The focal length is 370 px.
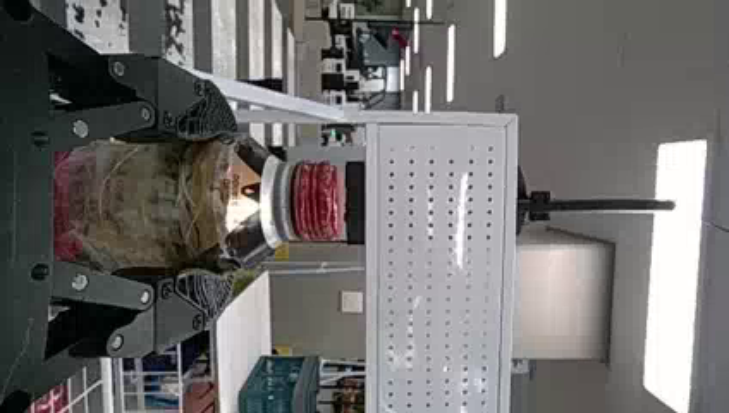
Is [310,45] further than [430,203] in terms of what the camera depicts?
Yes

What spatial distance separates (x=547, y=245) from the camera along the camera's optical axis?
2176 millimetres

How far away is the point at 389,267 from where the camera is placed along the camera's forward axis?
474 millimetres

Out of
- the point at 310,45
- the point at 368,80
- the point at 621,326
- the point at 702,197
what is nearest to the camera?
the point at 702,197

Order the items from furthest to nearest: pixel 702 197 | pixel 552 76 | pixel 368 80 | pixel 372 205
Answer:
pixel 368 80 > pixel 552 76 > pixel 702 197 > pixel 372 205

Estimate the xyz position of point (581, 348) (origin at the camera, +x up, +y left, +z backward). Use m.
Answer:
(-0.849, -1.286, -2.185)

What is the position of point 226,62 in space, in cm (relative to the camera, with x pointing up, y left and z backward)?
(127.0, 123.7, -330.8)

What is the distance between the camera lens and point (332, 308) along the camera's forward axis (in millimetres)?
2205

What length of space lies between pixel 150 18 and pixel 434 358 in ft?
8.16

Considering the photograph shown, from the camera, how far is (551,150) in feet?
9.62

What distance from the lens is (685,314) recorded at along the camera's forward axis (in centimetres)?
156.0

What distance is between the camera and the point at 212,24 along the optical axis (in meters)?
3.01

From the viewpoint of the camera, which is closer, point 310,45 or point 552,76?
point 552,76

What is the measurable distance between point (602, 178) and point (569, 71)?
0.92 m

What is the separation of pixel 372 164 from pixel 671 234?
1812 millimetres

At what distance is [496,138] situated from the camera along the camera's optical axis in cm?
46.6

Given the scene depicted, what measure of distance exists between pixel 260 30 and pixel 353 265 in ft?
11.65

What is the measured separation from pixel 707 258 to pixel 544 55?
86.19 inches

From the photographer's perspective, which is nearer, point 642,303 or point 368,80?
point 642,303

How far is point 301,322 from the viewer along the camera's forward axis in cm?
222.4

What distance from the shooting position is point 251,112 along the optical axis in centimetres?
47.8

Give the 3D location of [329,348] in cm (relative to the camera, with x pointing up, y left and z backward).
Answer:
(-85.5, 21.1, -221.5)

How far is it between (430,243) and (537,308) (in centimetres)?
202.3
